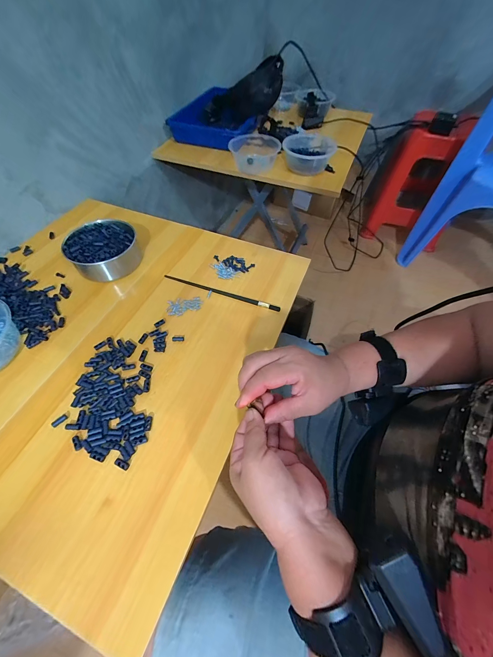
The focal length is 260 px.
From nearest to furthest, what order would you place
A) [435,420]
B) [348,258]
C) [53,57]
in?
[435,420]
[53,57]
[348,258]

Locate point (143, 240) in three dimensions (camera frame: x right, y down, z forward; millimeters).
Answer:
(-221, -188, 561)

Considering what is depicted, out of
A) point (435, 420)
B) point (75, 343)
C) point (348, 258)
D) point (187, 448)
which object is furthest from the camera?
point (348, 258)

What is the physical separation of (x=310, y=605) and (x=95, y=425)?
0.981 ft

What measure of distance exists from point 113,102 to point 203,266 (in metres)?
0.477

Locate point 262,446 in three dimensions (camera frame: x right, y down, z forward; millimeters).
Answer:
(14, 106, 235)

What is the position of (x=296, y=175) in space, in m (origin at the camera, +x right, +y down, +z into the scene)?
(0.128, -0.393, 0.674)

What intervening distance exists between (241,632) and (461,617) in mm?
227

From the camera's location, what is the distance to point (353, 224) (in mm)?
1162

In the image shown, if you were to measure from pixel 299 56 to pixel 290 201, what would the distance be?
1.880ft

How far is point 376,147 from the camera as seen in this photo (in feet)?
3.298

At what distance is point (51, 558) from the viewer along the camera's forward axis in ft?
0.880

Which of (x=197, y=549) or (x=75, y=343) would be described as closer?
(x=197, y=549)

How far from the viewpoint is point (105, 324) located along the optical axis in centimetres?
43.7

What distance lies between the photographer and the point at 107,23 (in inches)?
21.08

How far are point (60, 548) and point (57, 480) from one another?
0.069 meters

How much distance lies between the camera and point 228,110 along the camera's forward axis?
29.71 inches

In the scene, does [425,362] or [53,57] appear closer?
[425,362]

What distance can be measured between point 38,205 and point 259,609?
0.764 metres

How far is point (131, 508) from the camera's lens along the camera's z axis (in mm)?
298

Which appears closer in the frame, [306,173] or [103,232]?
[103,232]

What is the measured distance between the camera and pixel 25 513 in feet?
0.955

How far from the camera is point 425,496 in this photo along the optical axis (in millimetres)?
225
